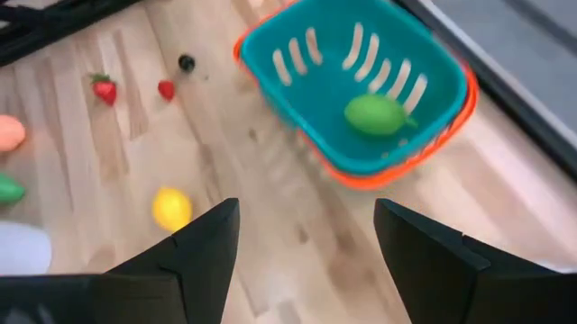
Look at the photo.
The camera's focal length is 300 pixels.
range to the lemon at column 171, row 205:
33 centimetres.
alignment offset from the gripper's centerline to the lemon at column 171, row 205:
Left: 14 centimetres and down: 11 centimetres.
